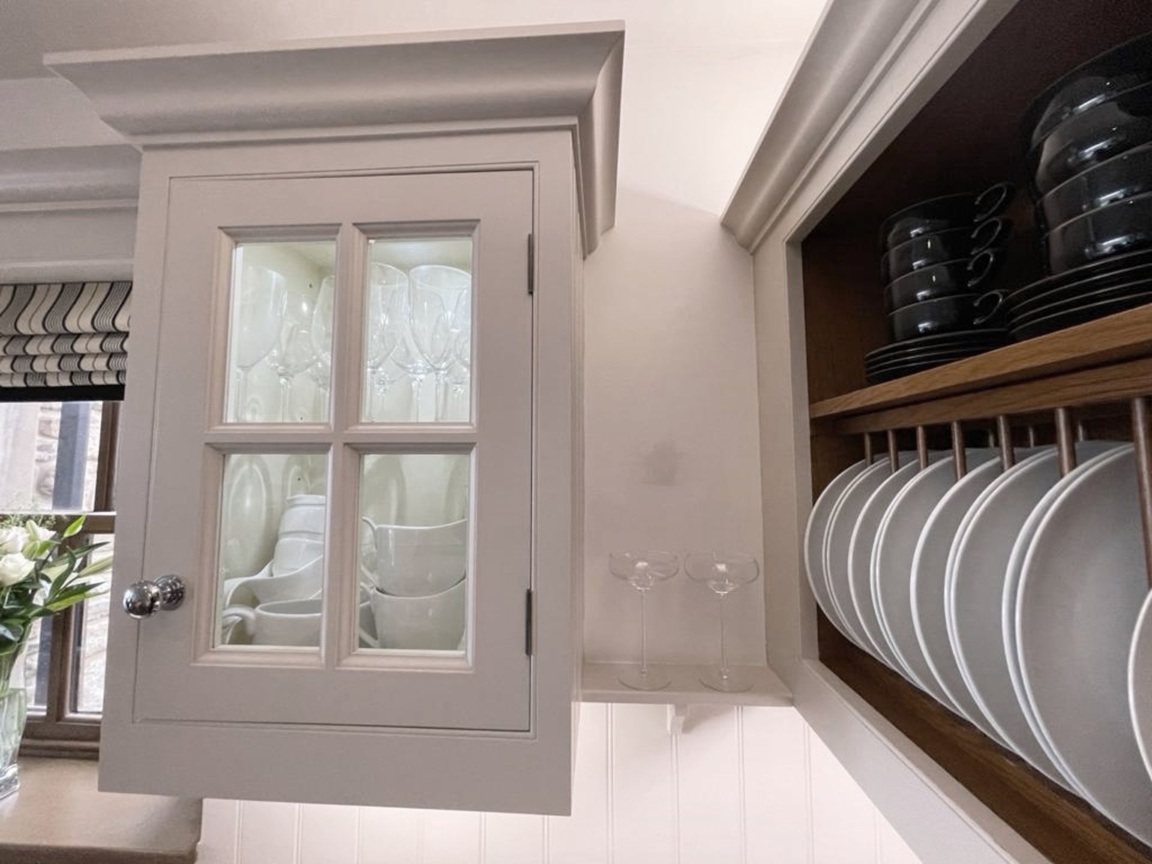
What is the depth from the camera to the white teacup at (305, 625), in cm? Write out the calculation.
Opposite edges: (221, 621), (373, 621)
Physical size across the line of sight: about 18.6 cm
Apparent size = 373 - 221 = 152 px
Focal length: about 530 px
Depth = focal length * physical size / apparent size = 530 * 18.6 / 152 = 64.9 cm
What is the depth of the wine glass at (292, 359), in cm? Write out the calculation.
Opposite edges: (293, 297), (292, 422)
Physical size across the line of sight: about 16.4 cm
Apparent size = sqrt((293 - 292)^2 + (422 - 297)^2) = 125 px
Depth = focal length * physical size / apparent size = 530 * 16.4 / 125 = 69.5 cm
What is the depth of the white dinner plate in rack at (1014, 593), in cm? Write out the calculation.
Opposite edges: (1078, 440), (1042, 773)
Physical size across the line of sight: about 25.1 cm
Apparent size = sqrt((1078 - 1042)^2 + (773 - 440)^2) = 335 px
Depth = focal length * physical size / apparent size = 530 * 25.1 / 335 = 39.7 cm
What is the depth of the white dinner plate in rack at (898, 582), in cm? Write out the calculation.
Opposite edges: (950, 454), (950, 709)
Physical size across the line of sight: about 27.7 cm
Apparent size = 709 - 454 = 255 px
Depth = focal length * physical size / apparent size = 530 * 27.7 / 255 = 57.6 cm
